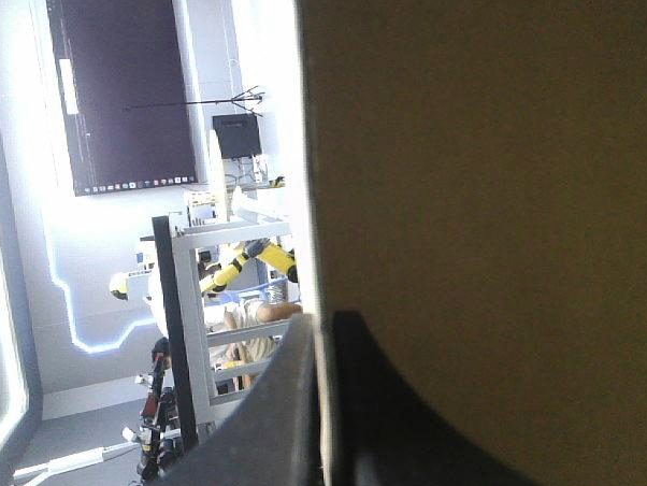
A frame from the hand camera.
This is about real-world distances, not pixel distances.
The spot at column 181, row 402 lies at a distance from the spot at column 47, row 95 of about 3.79 m.
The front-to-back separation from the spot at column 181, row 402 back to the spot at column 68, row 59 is 2.72 m.
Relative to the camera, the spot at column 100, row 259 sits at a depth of 4.83 m.
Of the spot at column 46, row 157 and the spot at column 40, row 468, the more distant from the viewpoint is the spot at column 46, row 157.
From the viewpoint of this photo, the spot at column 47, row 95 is 4.57 m away.
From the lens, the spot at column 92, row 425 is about 4.66 m away.
